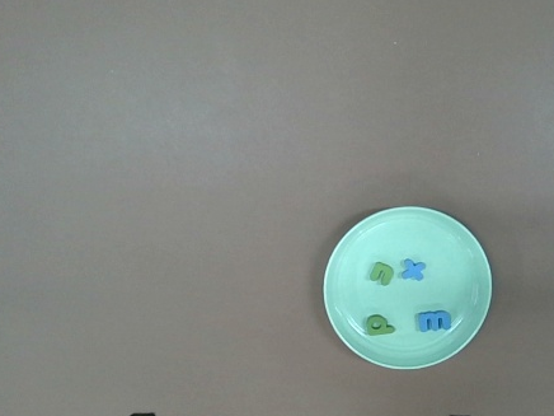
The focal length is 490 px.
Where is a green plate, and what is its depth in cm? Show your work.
Position in the image: (407, 280)
Opposite edges: (324, 288), (491, 288)
Apparent span = 491 - 324 = 167 px
Real span ≈ 19.9 cm
Depth = focal length * real span / apparent span = 490 * 19.9 / 167 = 58.4 cm
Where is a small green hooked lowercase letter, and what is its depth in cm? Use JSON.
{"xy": [378, 325], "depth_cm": 61.5}
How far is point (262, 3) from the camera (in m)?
0.56
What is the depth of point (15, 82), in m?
0.57
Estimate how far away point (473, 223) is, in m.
0.60
